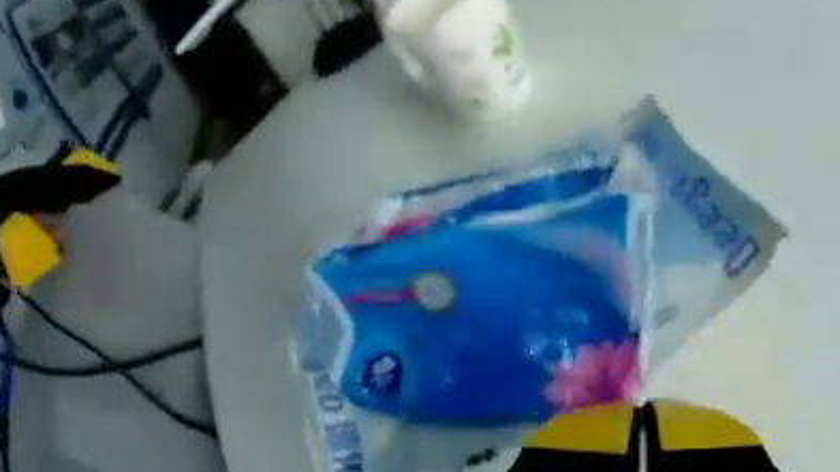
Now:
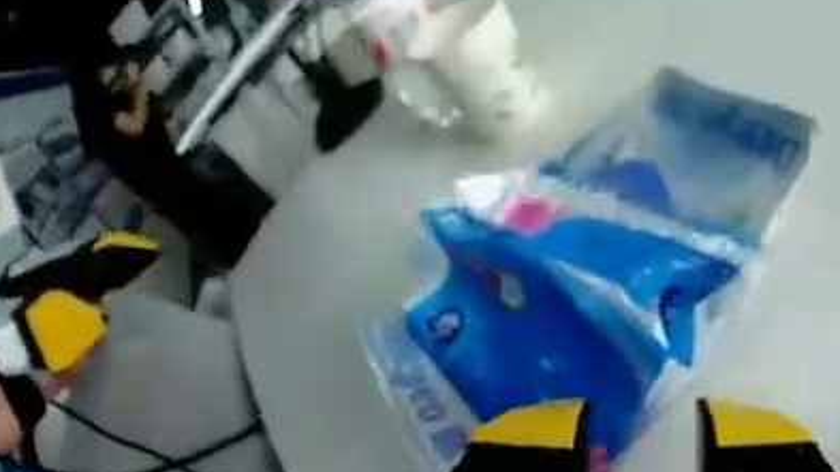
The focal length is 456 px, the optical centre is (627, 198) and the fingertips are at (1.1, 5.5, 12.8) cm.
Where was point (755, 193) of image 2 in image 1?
[697, 290]
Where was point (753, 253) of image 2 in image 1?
[678, 348]
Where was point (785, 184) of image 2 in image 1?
[730, 293]
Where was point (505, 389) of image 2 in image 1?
[411, 395]
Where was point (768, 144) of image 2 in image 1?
[729, 238]
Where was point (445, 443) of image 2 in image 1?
[337, 435]
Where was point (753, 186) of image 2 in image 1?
[697, 282]
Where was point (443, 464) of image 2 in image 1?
[330, 453]
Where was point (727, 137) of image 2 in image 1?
[689, 213]
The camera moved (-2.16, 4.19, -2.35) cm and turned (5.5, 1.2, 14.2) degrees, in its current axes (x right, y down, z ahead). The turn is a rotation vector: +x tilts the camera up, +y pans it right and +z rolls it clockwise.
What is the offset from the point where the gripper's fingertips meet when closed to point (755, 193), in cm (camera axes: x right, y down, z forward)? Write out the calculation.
Same point in image 1: (697, 290)
Lens distortion: small
With the camera's turn undone = (697, 290) rotated by (-5.5, -1.2, -14.2) degrees = (715, 316)
Parallax in y = 316 - 193 = 123 px
Pixels from centre = 316 - 198 = 118 px
Depth = (focal length * move down - pixels from centre * move ahead) / parallax = (456 * 4.19 - 118 * (-2.35)) / 123 = (1910.64 - (-277.3)) / 123 = 2187.94 / 123 = 17.8 cm
Right of the camera = (x - centre x) * depth / focal length = (755 - 627) * 17.8 / 456 = 5.0 cm
Down from the camera = (y - centre y) * depth / focal length = (193 - 198) * 17.8 / 456 = -0.2 cm
From the fingertips = (right, down, depth) - fingertips = (5.0, -0.2, 17.8) - (1.1, 5.5, 12.8) = (3.9, -5.7, 5.0) cm
Would closing now pinch that exact spot? no
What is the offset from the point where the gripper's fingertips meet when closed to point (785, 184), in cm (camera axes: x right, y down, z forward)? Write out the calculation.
Same point in image 1: (730, 293)
Lens distortion: small
With the camera's turn undone = (730, 293) rotated by (-5.5, -1.2, -14.2) degrees = (748, 311)
Parallax in y = 311 - 184 = 127 px
Pixels from centre = 311 - 198 = 113 px
Depth = (focal length * move down - pixels from centre * move ahead) / parallax = (456 * 4.19 - 113 * (-2.35)) / 127 = (1910.64 - (-265.55)) / 127 = 2176.19 / 127 = 17.1 cm
Right of the camera: about 6.2 cm
Down from the camera: about -0.5 cm
From the fingertips = (right, down, depth) - fingertips = (6.2, -0.5, 17.1) - (1.1, 5.5, 12.8) = (5.1, -6.0, 4.3) cm
Would closing now pinch that exact spot? no
